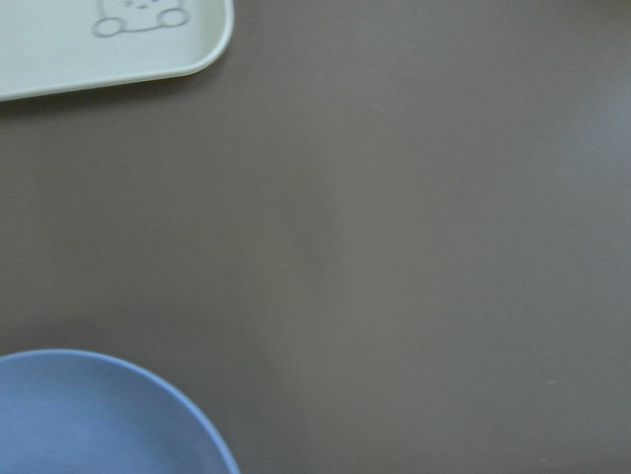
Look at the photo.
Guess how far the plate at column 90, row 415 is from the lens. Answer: 0.273 m
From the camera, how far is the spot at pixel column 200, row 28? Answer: 0.290 m
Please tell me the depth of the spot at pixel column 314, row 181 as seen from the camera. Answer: 0.286 m
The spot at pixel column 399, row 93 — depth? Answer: 0.290 m
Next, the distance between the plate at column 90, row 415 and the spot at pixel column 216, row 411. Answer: 0.075 m
